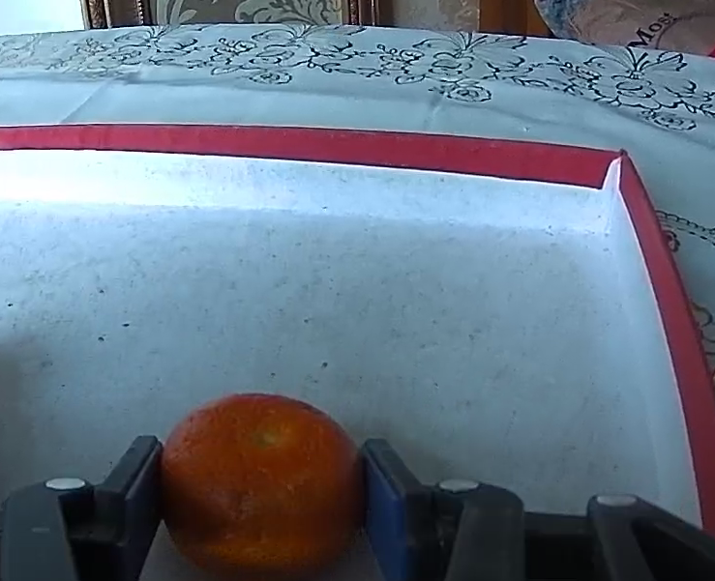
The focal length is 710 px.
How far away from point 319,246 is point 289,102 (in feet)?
0.49

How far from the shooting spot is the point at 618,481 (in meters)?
0.17

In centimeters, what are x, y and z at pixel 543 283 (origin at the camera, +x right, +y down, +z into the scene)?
(6.4, -0.2, 24.3)

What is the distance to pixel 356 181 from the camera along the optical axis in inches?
10.76

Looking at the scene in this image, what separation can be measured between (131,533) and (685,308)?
0.15 m

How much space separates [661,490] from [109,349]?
168mm

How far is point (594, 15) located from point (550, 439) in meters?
0.90

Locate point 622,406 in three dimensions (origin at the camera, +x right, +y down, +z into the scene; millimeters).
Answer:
(77, 33, 197)

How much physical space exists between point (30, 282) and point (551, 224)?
19.8 cm

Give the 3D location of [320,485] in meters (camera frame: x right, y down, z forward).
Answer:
(-0.006, 0.035, 0.125)

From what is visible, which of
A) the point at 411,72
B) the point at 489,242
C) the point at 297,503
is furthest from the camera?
the point at 411,72

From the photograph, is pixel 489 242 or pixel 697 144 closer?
pixel 489 242

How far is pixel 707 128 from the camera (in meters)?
0.37

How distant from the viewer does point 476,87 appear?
1.342 feet

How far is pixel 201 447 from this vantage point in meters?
0.13

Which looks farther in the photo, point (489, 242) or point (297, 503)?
point (489, 242)

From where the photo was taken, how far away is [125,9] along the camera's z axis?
0.81 m

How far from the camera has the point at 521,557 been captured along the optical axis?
78 millimetres

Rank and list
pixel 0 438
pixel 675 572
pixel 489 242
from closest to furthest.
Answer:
pixel 675 572, pixel 0 438, pixel 489 242

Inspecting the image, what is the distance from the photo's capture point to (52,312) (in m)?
0.23

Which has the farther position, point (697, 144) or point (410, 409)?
point (697, 144)

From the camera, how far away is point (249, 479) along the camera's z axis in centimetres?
12.3

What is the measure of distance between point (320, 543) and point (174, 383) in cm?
9.7
